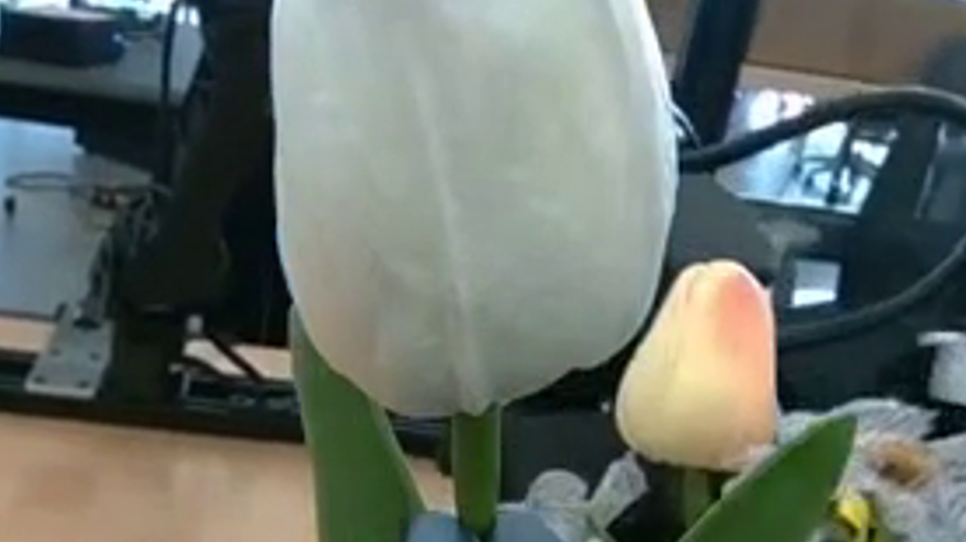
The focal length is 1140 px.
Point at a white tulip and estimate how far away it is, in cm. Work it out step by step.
Position in the image: (460, 96)
Opposite edges: (275, 106), (671, 93)
Size in the image = sqrt((671 - 275)^2 + (106 - 93)^2) = 396 px
Real size ≈ 3.7 cm
Depth = focal length * real size / size in the image = 1140 * 3.7 / 396 = 10.7 cm
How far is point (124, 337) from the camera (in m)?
0.86
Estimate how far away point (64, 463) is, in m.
0.79
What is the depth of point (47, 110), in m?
1.38
